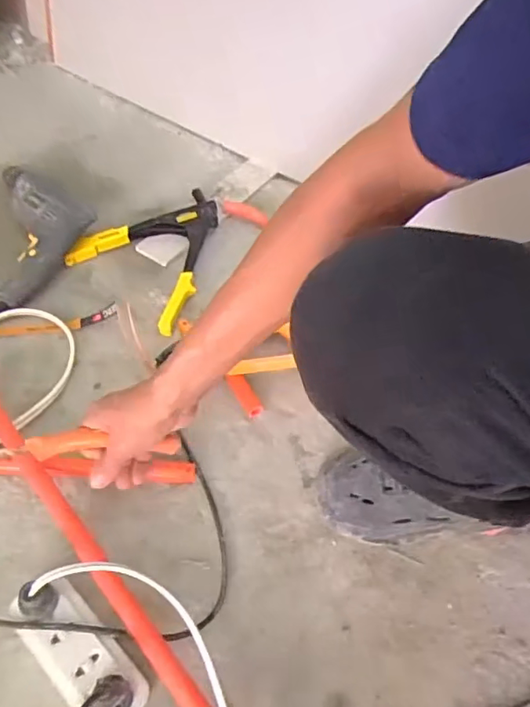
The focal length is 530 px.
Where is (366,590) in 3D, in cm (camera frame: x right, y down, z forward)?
(11.0, 25.7, 57.2)

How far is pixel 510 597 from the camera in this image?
0.580 metres

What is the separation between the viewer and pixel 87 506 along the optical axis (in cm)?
60.0

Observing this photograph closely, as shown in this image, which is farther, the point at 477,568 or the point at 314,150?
the point at 314,150

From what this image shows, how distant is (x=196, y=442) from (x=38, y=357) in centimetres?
26.1

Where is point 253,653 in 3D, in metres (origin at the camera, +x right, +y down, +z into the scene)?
(-0.011, 0.297, 0.523)

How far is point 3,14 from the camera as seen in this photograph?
134.3 cm

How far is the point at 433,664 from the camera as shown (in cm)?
53.0

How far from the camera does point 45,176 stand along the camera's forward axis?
3.079ft

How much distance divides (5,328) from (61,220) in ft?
0.586

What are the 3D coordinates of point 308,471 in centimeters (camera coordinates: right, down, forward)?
(5.3, 14.5, 64.8)

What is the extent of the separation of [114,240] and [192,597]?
21.58 inches

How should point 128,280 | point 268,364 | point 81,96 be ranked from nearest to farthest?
point 268,364
point 128,280
point 81,96

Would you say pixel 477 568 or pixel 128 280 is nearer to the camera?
pixel 477 568

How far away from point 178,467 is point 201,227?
42.4 centimetres

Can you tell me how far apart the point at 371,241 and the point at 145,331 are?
0.513m

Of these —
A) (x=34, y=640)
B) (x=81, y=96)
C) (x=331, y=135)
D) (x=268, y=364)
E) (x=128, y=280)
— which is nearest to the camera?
(x=34, y=640)

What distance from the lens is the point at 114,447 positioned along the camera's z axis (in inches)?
19.41

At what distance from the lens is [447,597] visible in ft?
1.881

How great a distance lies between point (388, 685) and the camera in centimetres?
51.9

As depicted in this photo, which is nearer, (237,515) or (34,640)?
(34,640)

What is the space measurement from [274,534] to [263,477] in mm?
70

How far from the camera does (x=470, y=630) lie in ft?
1.810
